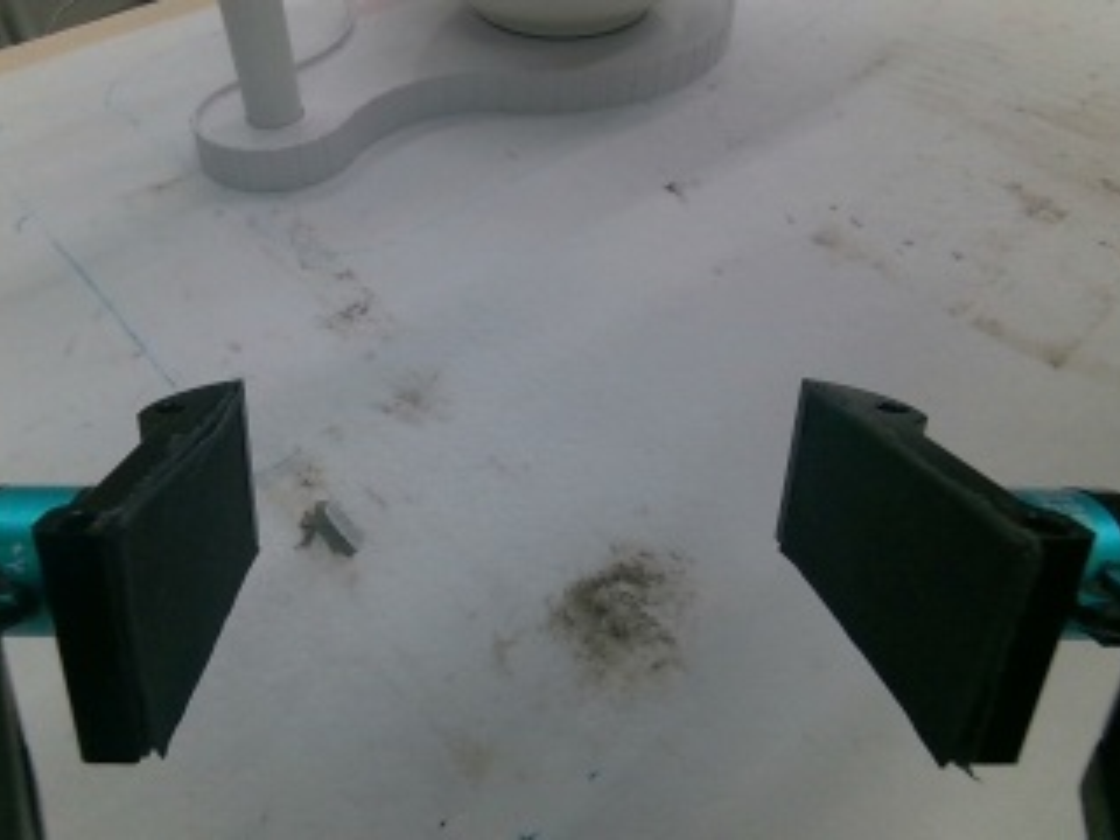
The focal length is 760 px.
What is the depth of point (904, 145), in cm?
27.2
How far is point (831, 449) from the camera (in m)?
0.095
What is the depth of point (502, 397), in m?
0.198
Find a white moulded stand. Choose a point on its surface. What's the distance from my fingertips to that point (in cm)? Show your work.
Where the fingertips would meet: pixel (516, 470), depth ~ 11.4 cm
White moulded stand: pixel (418, 61), depth ~ 29.2 cm
Forward = object depth - fingertip depth = 29.2 - 11.4 = 17.8 cm
Right of the fingertips ~ -2.3 cm
Down from the fingertips ~ -14.6 cm
Distance = sqrt(forward**2 + right**2 + down**2) = sqrt(17.8**2 + (-2.3)**2 + (-14.6)**2) = 23.1 cm
